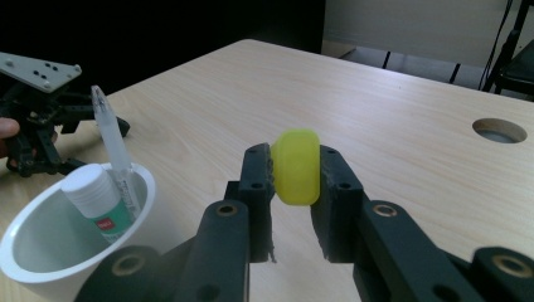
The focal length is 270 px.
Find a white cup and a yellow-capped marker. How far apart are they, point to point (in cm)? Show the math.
White cup: at (54, 248), depth ≈ 18.0 cm
Yellow-capped marker: at (295, 154), depth ≈ 9.3 cm
Offset across the image ≈ 16.3 cm
Depth offset = 18.0 - 9.3 = 8.7 cm
Distance = sqrt(offset across the image^2 + depth offset^2) = sqrt(16.3^2 + 8.7^2) = 18.5 cm
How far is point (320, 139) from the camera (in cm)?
34.1
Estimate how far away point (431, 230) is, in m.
0.227
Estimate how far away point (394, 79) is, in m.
0.436
